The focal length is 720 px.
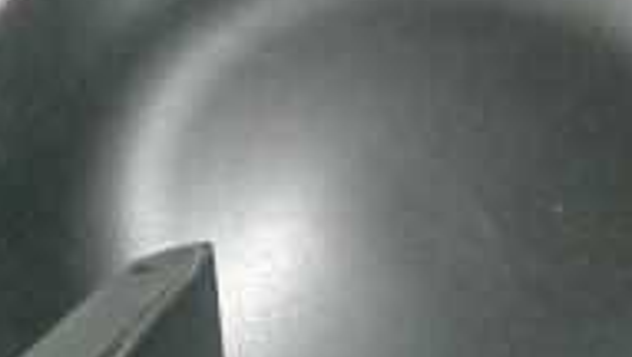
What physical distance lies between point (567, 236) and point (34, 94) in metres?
0.117

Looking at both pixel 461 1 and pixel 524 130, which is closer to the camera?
pixel 524 130

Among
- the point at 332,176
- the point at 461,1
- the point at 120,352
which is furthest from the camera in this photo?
the point at 461,1

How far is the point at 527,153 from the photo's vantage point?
0.566ft

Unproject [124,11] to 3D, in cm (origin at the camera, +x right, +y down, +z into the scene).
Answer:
(-4.2, -3.7, 17.1)

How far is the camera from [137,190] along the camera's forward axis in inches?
6.18

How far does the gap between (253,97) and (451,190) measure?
51mm

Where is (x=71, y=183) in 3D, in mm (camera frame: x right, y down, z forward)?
(-47, 1, 150)

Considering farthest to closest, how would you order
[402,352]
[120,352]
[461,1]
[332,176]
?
[461,1] → [332,176] → [402,352] → [120,352]

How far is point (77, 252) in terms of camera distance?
143 mm

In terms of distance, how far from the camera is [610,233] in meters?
0.162

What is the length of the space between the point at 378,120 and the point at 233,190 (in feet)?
0.129

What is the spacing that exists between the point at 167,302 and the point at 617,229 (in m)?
0.118

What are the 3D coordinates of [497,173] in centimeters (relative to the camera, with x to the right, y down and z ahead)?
(4.4, -0.1, 16.8)

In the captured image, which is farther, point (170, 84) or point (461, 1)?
point (461, 1)

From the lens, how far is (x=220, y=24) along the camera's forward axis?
181 mm

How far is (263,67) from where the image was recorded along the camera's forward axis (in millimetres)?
178

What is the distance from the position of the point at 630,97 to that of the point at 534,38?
31 millimetres

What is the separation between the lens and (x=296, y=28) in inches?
7.28

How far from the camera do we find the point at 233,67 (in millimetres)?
177

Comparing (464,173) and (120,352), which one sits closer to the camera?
(120,352)

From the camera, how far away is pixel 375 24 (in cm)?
19.0

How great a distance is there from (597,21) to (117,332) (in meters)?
0.166
